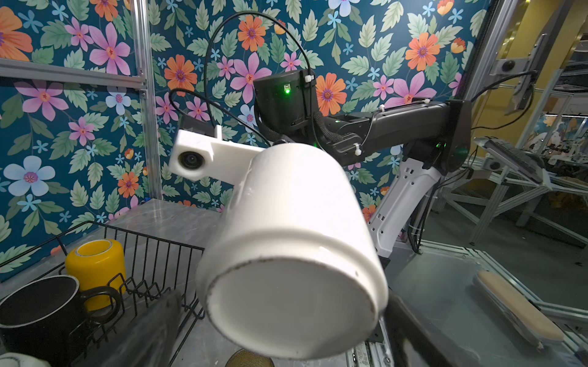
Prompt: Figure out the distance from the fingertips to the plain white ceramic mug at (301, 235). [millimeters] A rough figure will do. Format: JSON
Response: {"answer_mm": 45}

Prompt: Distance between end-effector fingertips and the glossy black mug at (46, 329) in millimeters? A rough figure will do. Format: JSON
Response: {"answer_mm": 375}

